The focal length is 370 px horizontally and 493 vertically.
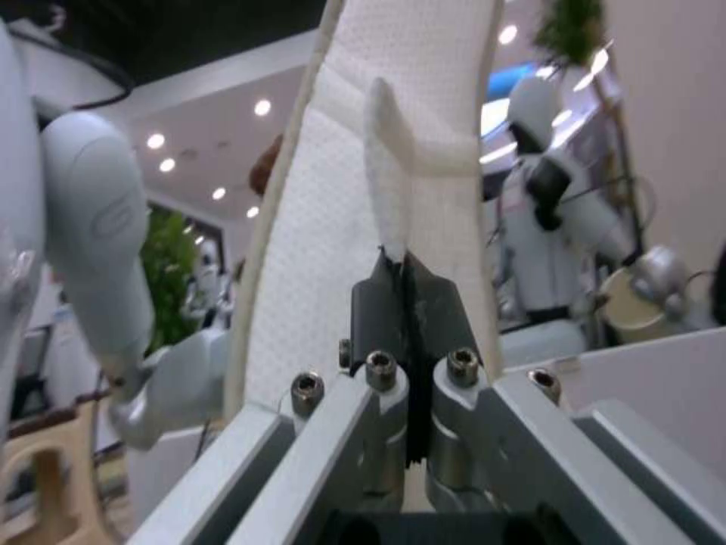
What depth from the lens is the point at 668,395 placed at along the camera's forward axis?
0.642m

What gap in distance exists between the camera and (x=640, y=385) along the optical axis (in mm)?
649

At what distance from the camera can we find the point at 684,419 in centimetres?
63.6

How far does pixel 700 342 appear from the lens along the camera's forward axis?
2.096 feet

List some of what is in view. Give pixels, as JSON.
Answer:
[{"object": "slipper", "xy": [302, 250]}]

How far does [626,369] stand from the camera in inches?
25.73
